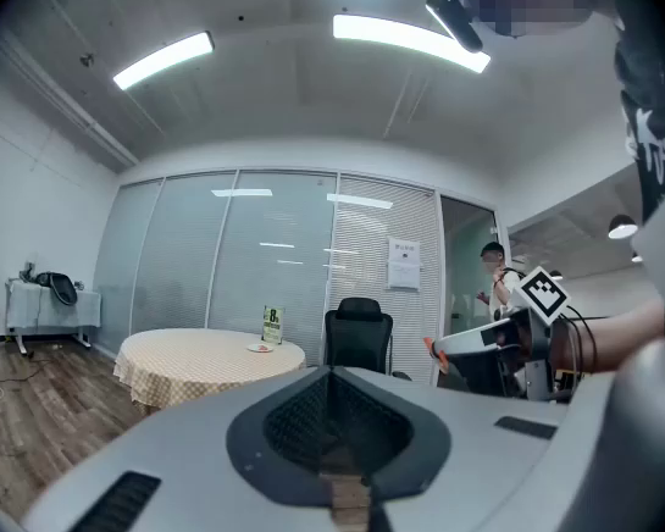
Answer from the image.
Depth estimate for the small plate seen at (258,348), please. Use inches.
About 37.0 inches
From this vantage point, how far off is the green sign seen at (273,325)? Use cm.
About 117.6 centimetres
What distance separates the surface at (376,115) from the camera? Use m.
About 2.075 metres
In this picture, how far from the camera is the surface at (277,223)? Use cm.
About 171.2 centimetres
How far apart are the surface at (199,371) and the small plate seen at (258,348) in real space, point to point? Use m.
About 0.434 metres
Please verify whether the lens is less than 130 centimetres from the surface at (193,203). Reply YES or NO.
NO
